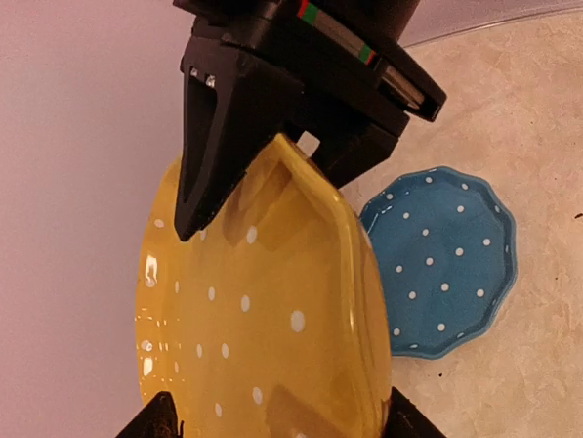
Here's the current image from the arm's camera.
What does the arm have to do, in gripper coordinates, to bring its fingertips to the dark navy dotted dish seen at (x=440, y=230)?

0.171 m to the right, 0.049 m down and 0.227 m forward

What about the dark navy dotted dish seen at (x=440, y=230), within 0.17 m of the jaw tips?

no

